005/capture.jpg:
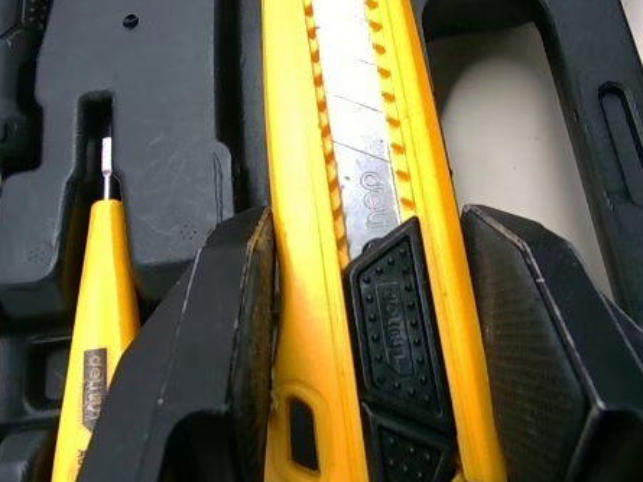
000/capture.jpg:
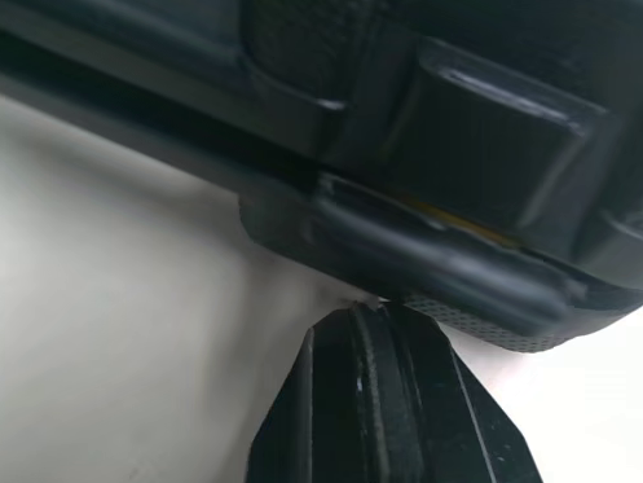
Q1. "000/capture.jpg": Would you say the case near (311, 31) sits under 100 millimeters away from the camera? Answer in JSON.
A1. {"estimate": true}

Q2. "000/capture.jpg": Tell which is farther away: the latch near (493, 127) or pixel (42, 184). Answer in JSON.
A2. {"estimate": "pixel (42, 184)"}

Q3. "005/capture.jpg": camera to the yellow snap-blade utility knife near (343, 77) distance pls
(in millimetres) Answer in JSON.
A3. {"estimate_mm": 99}

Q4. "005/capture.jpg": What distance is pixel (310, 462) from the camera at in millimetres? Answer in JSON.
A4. {"estimate_mm": 84}

